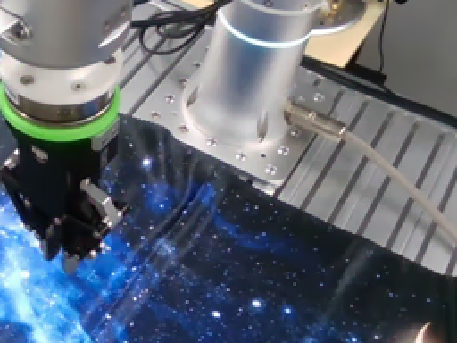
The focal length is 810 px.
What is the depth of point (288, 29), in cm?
100.0
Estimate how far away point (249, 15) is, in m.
0.997
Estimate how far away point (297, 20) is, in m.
0.993
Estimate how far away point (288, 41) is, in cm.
101.6
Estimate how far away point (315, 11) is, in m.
1.000
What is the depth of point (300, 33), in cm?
101.4
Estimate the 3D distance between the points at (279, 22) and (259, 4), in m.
0.034
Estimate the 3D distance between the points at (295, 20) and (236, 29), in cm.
7.5
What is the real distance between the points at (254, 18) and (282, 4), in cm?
4.0
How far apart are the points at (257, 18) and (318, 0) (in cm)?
7.6
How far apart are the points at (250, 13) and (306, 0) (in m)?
0.067
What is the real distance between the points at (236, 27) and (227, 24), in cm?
1.7
